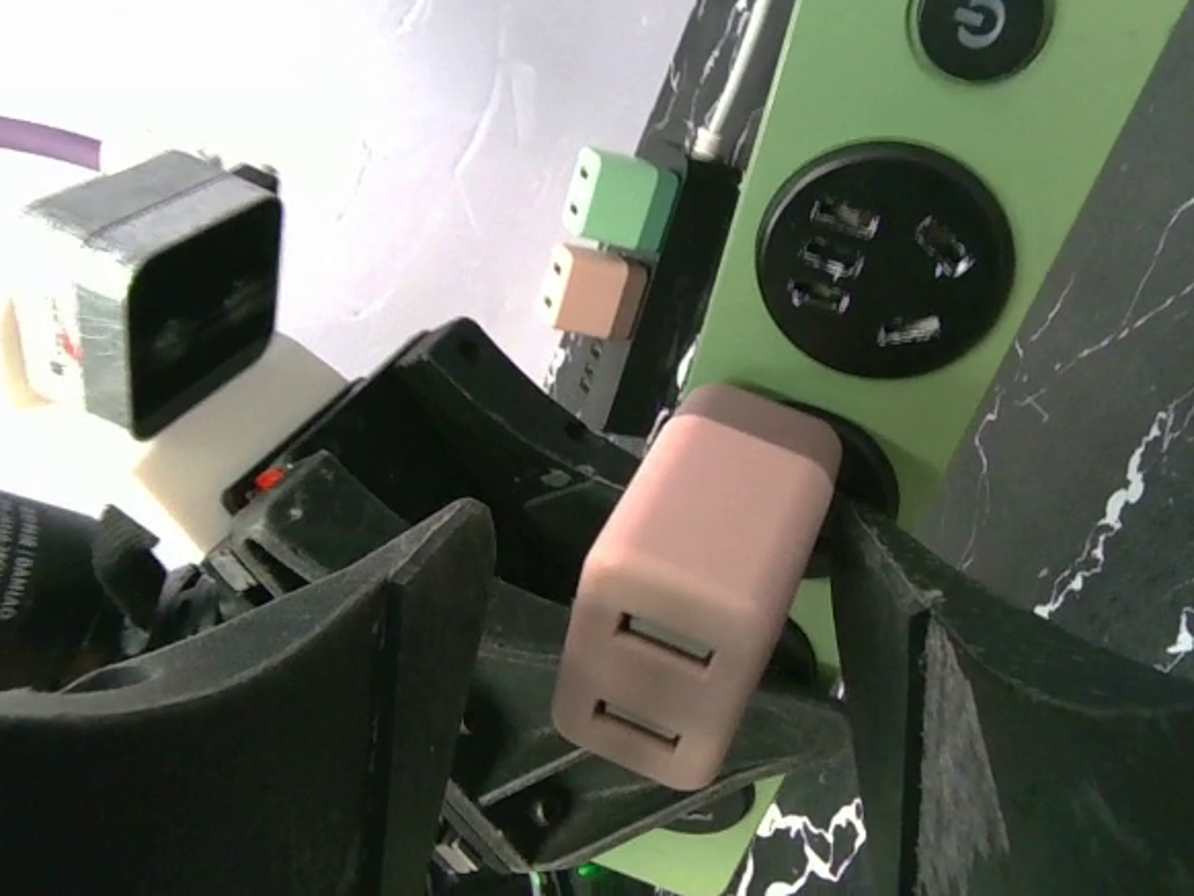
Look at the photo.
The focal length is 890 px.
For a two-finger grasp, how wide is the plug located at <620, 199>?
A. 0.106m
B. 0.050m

B

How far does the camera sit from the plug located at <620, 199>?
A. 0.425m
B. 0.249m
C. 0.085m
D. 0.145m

A

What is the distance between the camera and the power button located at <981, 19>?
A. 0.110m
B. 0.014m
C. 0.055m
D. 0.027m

A

